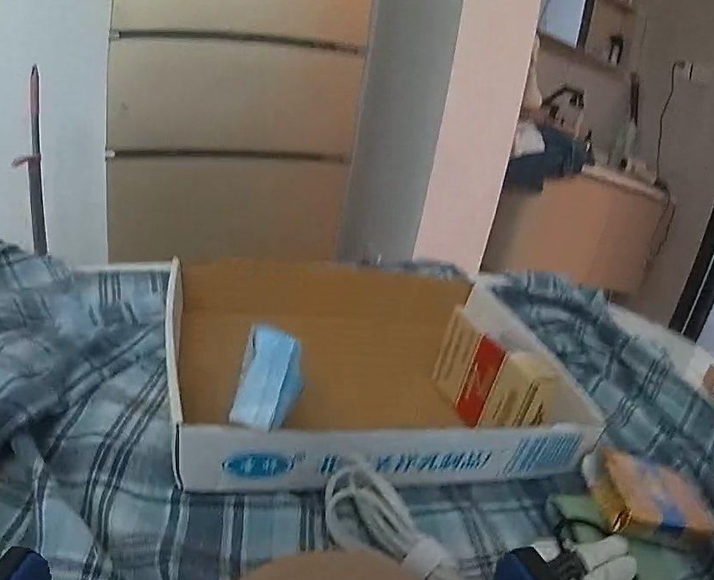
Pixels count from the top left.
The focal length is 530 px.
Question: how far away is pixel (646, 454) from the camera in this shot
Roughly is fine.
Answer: 33 cm

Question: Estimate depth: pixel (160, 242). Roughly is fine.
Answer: 108 cm

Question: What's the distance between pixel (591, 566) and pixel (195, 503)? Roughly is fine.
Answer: 18 cm

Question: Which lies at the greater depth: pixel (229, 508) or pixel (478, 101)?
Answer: pixel (478, 101)

